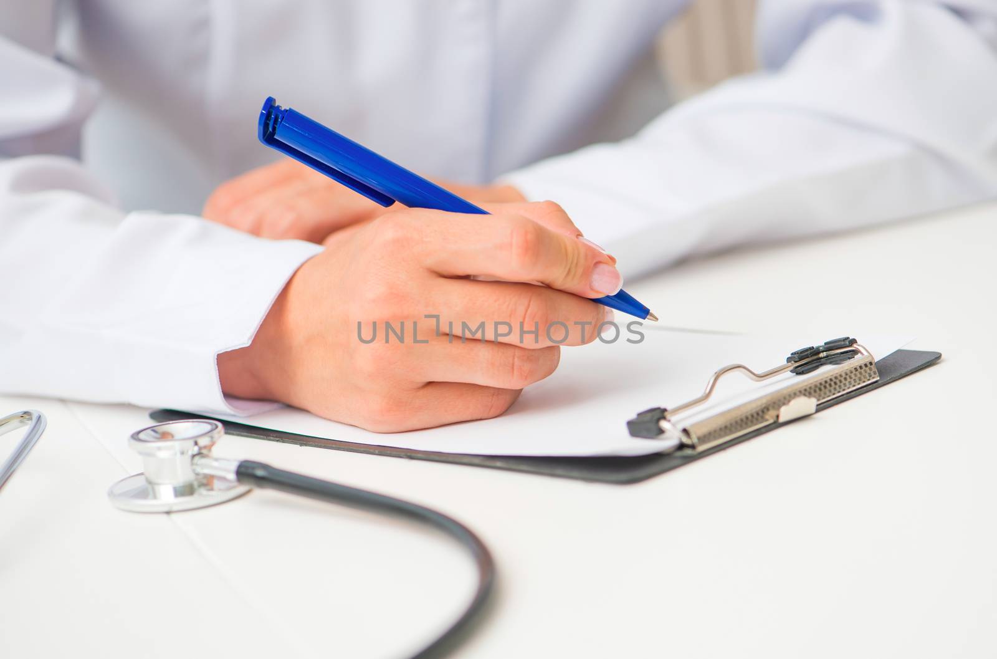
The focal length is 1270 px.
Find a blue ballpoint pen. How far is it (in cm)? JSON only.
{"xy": [376, 174], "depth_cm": 42.6}
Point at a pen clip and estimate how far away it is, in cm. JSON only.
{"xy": [329, 171], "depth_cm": 43.0}
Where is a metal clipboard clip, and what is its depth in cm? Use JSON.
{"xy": [767, 404], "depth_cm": 41.2}
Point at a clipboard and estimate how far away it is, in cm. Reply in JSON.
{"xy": [598, 462], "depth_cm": 39.3}
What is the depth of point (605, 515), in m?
0.366
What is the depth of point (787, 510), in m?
0.359
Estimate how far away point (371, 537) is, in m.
0.362
